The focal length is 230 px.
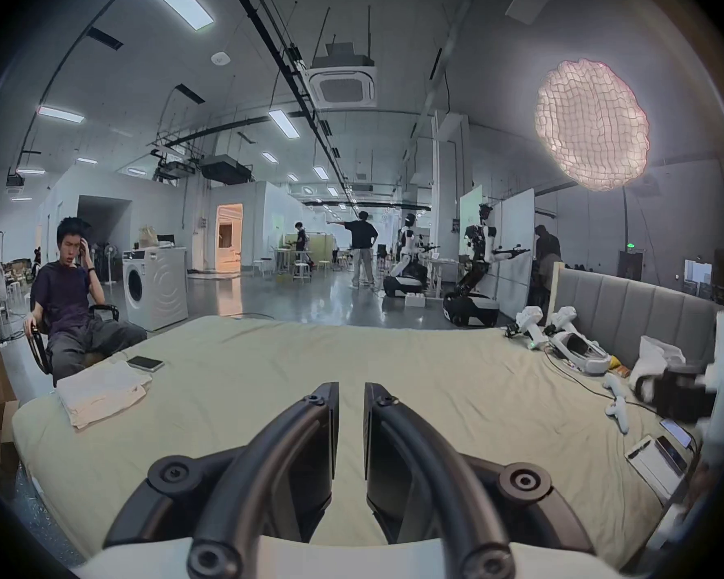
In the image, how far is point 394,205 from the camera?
6910 millimetres

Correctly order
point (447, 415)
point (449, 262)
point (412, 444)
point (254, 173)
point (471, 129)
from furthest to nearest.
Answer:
point (254, 173), point (471, 129), point (449, 262), point (447, 415), point (412, 444)

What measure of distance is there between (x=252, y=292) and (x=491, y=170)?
7.471 meters

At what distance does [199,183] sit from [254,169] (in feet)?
6.193

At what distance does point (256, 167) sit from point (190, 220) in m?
2.703

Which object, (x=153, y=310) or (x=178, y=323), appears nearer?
(x=153, y=310)

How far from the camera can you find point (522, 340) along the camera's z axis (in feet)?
2.984

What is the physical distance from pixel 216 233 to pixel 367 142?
5.723 m

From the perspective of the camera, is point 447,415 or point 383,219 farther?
point 383,219

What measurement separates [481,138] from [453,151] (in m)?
1.357

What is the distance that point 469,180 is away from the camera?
5.394 m

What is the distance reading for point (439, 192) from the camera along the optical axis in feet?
18.248

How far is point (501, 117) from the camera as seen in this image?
432.4 centimetres

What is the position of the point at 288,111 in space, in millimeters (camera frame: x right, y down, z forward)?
(-1576, -3910, 3899)

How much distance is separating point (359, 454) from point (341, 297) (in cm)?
370.6

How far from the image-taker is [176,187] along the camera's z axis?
17.325 feet

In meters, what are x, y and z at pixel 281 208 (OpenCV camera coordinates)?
(-2.636, -2.675, 6.980)

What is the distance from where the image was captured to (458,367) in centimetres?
69.3

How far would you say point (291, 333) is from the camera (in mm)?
937

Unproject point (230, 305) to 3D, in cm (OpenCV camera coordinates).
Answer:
(-199.9, 24.1, 315.3)

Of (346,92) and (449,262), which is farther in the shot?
(449,262)

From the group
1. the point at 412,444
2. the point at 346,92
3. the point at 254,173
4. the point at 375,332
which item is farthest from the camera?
the point at 254,173

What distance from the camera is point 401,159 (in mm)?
7278
